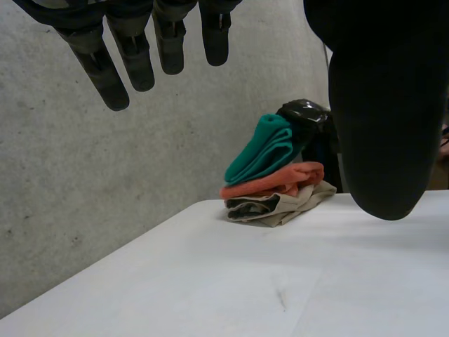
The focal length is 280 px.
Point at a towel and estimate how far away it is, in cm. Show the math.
Pixel: (270, 150)
Edge pixels: (250, 180), (288, 122)
Span in pixels = sqrt((288 - 250)**2 + (180 - 122)**2) = 69 px
True span ~ 15.7 cm
Depth = focal length * true span / span in pixels = 280 * 15.7 / 69 = 63.7 cm
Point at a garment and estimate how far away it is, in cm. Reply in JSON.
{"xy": [275, 210], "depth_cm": 59.1}
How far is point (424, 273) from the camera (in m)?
0.356
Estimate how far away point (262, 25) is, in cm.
155.5
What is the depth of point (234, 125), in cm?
124.4
